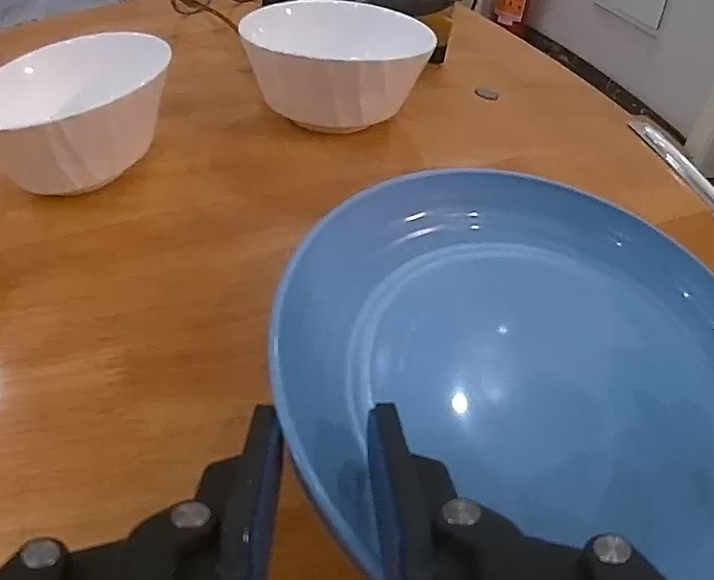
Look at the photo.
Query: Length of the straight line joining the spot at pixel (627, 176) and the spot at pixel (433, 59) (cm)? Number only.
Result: 19.0
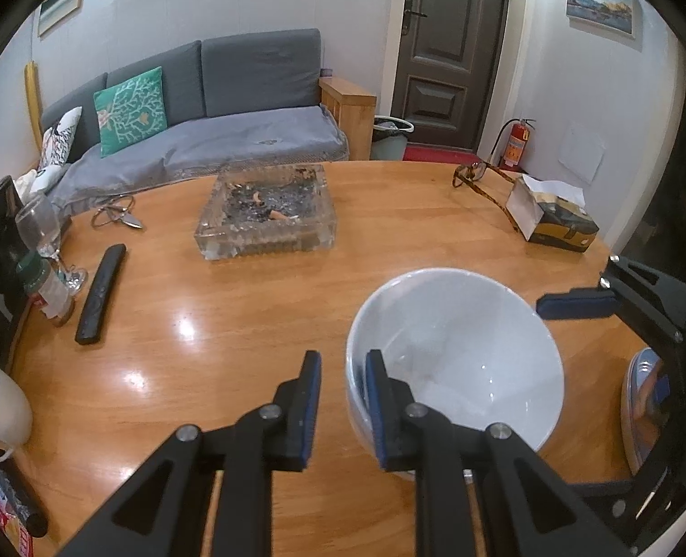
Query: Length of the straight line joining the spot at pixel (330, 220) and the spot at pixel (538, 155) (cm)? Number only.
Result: 205.2
